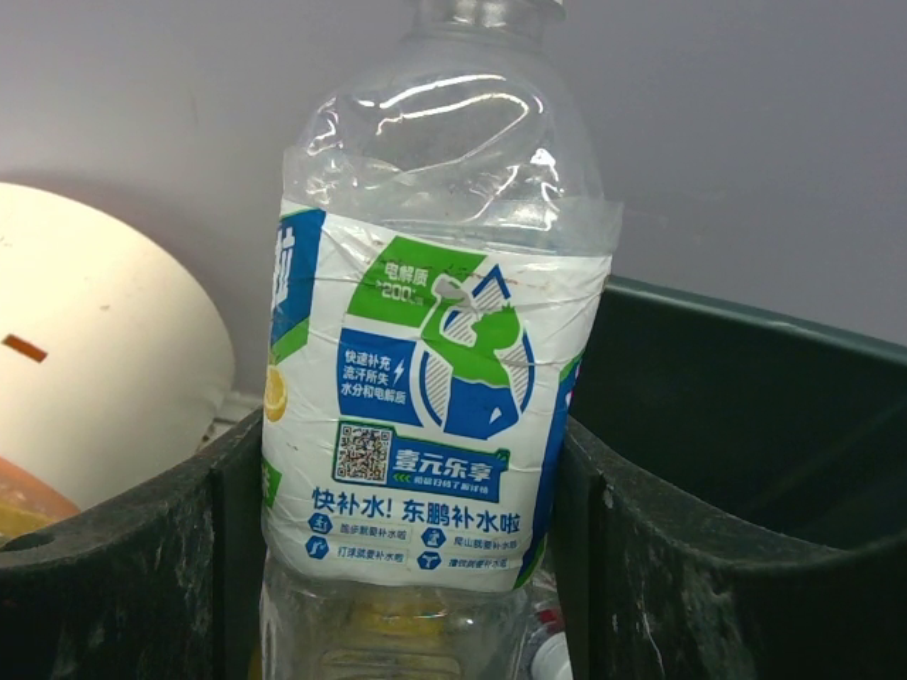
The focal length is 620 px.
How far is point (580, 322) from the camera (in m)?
0.11
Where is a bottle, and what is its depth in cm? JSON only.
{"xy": [451, 225], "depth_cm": 10.5}
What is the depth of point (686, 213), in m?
0.37
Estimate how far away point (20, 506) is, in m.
0.35
